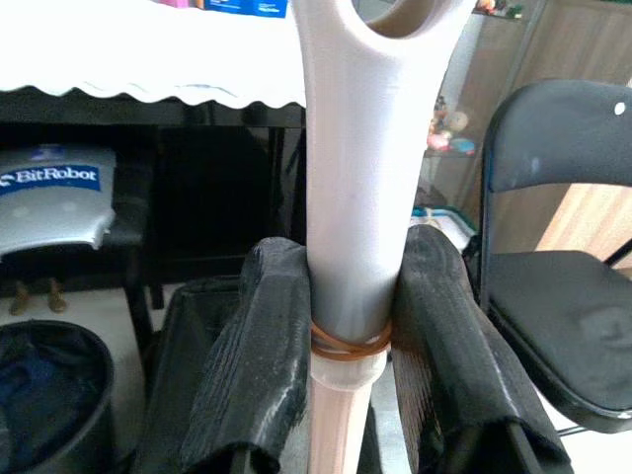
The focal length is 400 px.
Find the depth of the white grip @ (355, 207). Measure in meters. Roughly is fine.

The white grip @ (355, 207) sits about 0.07 meters away.

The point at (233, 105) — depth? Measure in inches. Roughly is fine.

About 24 inches from the camera.

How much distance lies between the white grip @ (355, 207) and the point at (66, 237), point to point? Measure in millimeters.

Close to 632 millimeters.

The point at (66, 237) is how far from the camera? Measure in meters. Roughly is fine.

That's 0.58 meters.

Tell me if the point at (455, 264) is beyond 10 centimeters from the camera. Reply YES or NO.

NO

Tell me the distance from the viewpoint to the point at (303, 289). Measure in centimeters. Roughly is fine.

Looks like 8 centimeters.

